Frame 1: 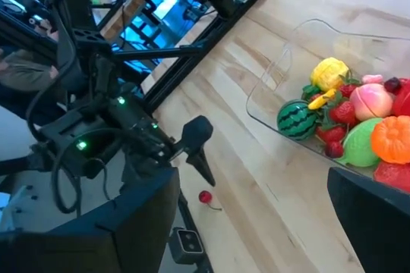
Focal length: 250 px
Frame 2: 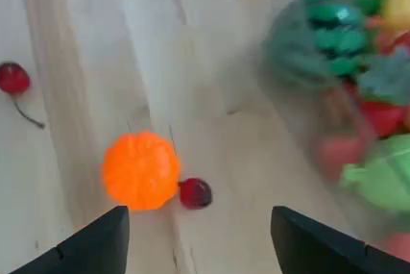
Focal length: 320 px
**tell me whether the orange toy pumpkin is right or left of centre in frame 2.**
left

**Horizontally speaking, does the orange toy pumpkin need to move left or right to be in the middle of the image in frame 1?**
left

